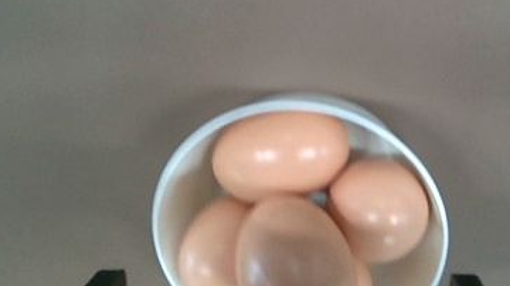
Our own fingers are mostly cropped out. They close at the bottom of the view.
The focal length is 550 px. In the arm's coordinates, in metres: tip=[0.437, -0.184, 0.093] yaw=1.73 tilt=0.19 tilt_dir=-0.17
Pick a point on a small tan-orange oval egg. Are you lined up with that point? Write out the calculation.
Small tan-orange oval egg: pixel (276, 153)
Spot straight below the gripper: (307, 208)
Offset right in the image ≈ -0.013 m
Offset up in the image ≈ 0.015 m
Image right, in the arm's axes = (cos(yaw), sin(yaw)) = (cos(1.73), sin(1.73)) = (-0.159, 0.987)
Image up, in the arm's axes = (-sin(yaw), cos(yaw)) = (-0.987, -0.159)
Move = offset right · image right + offset up · image up = -0.013 · (-0.159, 0.987) + 0.015 · (-0.987, -0.159) = (-0.013, -0.015) m
Target = tip + move = (0.437, -0.184) + (-0.013, -0.015) = (0.424, -0.199) m
Length of the move = √((-0.013)² + (-0.015)²) = 0.01985 m
Lined up (within 0.02 m)? 0.01985 < 0.02, so yes
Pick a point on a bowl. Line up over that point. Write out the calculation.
Bowl: pixel (405, 282)
Spot straight below the gripper: (307, 208)
Offset right in the image ≈ 0.040 m
Offset up in the image ≈ -0.046 m
Image right, in the arm's axes = (cos(yaw), sin(yaw)) = (cos(1.73), sin(1.73)) = (-0.159, 0.987)
Image up, in the arm's axes = (-sin(yaw), cos(yaw)) = (-0.987, -0.159)
Move = offset right · image right + offset up · image up = 0.040 · (-0.159, 0.987) + (-0.046) · (-0.987, -0.159) = (0.039, 0.047) m
Target = tip + move = (0.437, -0.184) + (0.039, 0.047) = (0.476, -0.137) m
Length of the move = √(0.039² + 0.047²) = 0.061 m
Lined up before the move (within 0.02 m)? 0.061 ≥ 0.02, so no
